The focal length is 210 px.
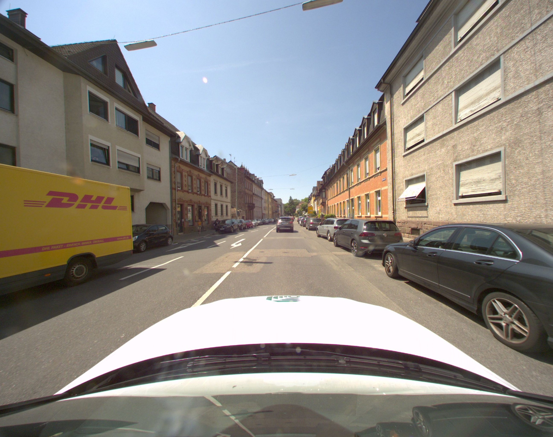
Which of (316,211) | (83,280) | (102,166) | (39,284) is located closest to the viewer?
(39,284)

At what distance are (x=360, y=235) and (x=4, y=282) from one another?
8823mm

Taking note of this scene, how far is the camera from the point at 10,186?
395 centimetres

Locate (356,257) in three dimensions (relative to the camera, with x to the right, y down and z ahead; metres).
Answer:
(2.71, 1.43, 7.39)

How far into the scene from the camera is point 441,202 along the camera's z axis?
9.30 m

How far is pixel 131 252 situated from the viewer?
6787 mm

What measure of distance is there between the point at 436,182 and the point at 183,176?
22088 millimetres

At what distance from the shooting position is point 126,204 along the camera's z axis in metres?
6.74

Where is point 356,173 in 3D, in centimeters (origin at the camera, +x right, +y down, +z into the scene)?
(788, -447, 2140)

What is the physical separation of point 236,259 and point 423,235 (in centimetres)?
572

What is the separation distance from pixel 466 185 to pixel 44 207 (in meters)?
13.0

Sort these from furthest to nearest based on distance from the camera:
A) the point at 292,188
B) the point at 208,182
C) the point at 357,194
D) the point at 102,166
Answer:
the point at 292,188 → the point at 208,182 → the point at 357,194 → the point at 102,166

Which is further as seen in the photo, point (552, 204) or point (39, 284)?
point (552, 204)

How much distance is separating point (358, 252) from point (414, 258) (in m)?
3.59

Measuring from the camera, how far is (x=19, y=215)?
4.06 meters

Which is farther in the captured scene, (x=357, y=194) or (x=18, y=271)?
(x=357, y=194)

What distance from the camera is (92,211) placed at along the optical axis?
5583 millimetres

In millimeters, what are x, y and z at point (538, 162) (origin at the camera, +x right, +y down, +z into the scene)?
(7054, -1481, 5652)

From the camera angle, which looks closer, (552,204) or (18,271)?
(18,271)

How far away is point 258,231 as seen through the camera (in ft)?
77.7

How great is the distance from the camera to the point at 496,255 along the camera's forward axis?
2.66m

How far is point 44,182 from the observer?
4508 millimetres

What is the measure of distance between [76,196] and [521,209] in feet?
40.1
